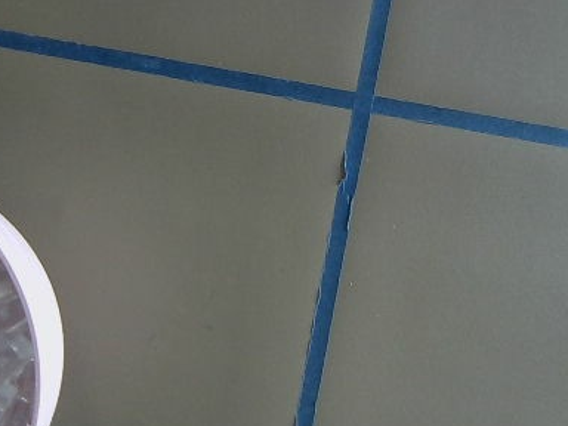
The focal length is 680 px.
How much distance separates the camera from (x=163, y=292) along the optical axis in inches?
15.53

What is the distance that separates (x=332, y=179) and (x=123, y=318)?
142 mm

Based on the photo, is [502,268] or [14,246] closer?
[14,246]

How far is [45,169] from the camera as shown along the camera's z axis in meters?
0.397

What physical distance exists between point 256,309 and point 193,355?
0.044m

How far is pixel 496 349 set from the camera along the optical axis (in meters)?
0.379

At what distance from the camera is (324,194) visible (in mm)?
384

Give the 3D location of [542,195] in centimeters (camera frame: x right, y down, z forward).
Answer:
(14.4, -0.9, 37.3)

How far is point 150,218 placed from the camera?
393 mm

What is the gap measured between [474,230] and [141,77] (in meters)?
0.206

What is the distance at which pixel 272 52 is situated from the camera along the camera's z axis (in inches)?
15.06

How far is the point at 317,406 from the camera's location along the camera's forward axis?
0.390 m

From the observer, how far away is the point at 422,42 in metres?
0.375

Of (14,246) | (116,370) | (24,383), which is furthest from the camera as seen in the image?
(116,370)

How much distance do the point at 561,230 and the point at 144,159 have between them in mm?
238

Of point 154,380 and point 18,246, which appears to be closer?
point 18,246

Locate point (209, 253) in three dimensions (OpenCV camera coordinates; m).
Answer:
(-0.042, 0.023, 0.391)

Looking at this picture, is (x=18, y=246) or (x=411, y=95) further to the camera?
(x=411, y=95)

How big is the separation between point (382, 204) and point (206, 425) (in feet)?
0.522

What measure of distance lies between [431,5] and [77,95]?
0.673 ft

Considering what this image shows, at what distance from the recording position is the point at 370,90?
379 millimetres

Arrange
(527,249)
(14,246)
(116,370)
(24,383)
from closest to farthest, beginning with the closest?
1. (14,246)
2. (24,383)
3. (527,249)
4. (116,370)

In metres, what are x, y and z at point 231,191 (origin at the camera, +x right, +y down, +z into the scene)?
(-0.029, -0.012, 0.388)
